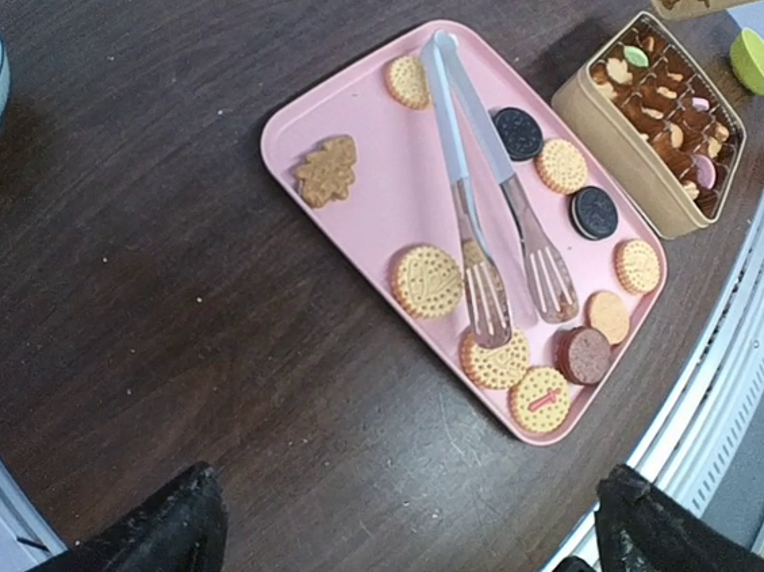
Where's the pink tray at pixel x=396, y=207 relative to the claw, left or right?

left

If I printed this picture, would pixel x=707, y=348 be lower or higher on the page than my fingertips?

higher

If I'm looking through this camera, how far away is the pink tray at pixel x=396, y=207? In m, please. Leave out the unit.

0.314

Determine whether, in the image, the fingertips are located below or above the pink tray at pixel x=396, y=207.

below

